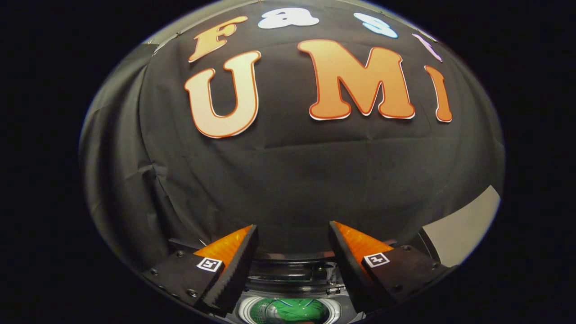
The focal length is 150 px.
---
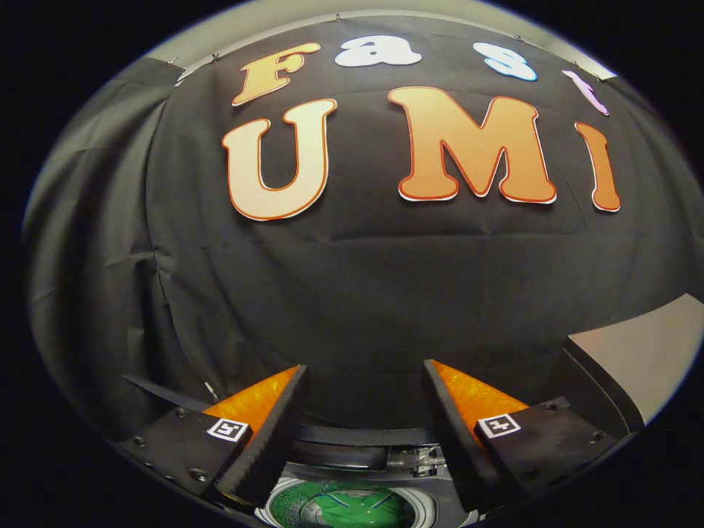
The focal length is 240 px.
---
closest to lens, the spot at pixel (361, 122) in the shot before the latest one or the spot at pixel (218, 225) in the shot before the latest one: The spot at pixel (361, 122) in the shot before the latest one.
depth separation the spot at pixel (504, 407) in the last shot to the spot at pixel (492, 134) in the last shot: 307 mm.
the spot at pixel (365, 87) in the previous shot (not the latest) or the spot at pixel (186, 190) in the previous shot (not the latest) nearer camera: The spot at pixel (365, 87) in the previous shot (not the latest).
